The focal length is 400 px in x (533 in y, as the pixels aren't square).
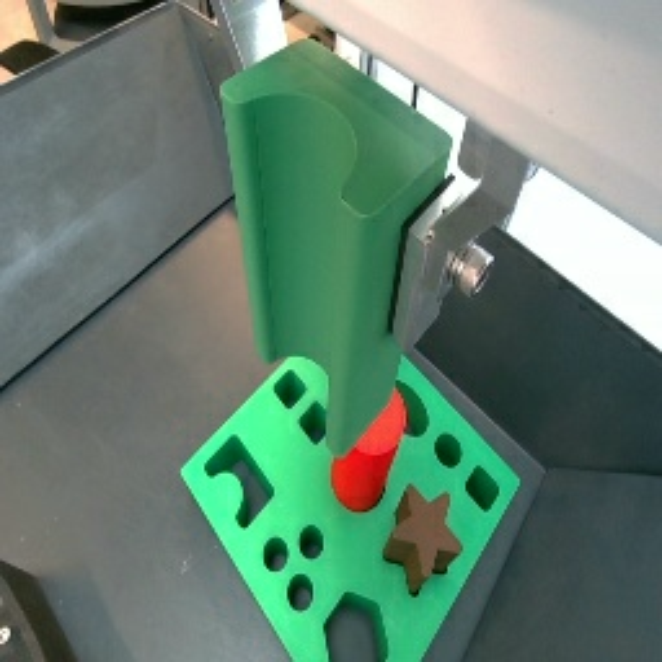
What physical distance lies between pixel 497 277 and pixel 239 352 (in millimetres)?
297

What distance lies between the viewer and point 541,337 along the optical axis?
398 millimetres

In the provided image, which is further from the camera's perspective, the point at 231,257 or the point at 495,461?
the point at 231,257

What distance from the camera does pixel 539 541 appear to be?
0.386 meters

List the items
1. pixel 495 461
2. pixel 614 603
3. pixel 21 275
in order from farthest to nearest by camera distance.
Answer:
pixel 21 275
pixel 495 461
pixel 614 603

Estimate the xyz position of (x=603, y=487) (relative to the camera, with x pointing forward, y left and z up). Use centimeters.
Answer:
(38.4, -27.0, -11.3)

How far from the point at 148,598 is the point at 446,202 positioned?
15.36 inches

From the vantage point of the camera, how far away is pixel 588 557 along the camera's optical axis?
35.0cm

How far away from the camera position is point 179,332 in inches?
19.67

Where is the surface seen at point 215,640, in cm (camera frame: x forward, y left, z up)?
(35.9, 9.6, -20.8)

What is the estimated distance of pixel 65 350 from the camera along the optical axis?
48.2 centimetres

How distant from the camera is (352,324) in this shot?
0.125m

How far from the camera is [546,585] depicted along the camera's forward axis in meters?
0.356

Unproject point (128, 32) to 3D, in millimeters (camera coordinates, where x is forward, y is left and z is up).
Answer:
(527, 258, 296)

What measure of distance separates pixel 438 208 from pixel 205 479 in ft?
1.058

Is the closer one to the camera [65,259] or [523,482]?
[523,482]

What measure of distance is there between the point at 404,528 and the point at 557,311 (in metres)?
0.216

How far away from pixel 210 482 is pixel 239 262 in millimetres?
253

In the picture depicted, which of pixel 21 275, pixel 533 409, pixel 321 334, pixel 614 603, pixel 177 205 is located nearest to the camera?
pixel 321 334

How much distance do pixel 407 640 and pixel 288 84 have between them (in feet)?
1.061

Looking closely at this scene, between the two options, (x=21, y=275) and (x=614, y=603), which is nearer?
(x=614, y=603)

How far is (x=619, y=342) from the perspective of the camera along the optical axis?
0.354 meters

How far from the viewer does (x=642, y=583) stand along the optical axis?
12.40 inches
